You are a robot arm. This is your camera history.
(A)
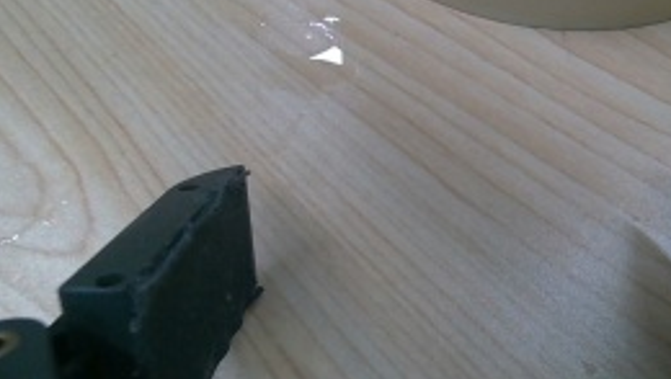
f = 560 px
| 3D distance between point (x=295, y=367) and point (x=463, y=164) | 5 cm |
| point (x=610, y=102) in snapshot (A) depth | 11 cm |
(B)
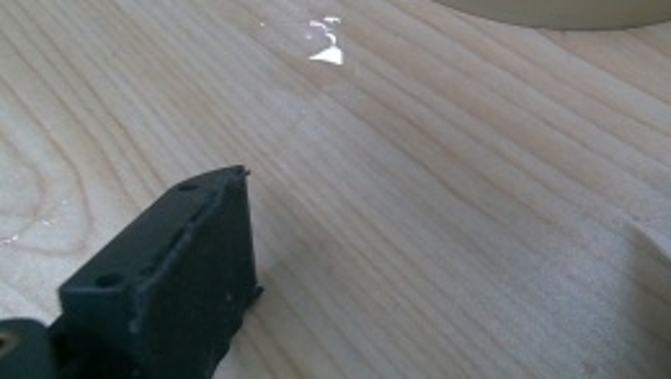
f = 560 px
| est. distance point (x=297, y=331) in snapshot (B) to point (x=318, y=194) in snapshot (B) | 3 cm |
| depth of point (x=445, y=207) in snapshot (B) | 11 cm |
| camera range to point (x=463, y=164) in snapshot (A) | 11 cm |
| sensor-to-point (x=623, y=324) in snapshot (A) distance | 9 cm |
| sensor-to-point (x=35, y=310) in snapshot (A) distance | 11 cm |
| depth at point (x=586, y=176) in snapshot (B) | 11 cm |
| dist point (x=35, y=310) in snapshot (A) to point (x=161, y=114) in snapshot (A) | 4 cm |
